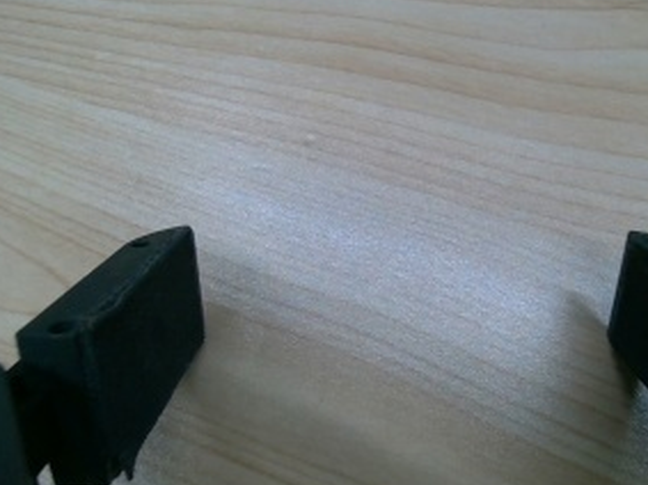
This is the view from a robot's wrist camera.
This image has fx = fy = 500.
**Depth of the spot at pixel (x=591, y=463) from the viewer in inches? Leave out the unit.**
3.4

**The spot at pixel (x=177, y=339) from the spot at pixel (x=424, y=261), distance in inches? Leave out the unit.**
2.1

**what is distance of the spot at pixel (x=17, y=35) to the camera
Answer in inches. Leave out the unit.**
5.7

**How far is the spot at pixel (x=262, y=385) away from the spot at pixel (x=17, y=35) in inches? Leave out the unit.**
4.9

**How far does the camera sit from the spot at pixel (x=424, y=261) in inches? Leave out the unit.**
4.2

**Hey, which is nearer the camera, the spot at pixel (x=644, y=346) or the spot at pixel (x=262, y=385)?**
spot at pixel (x=644, y=346)

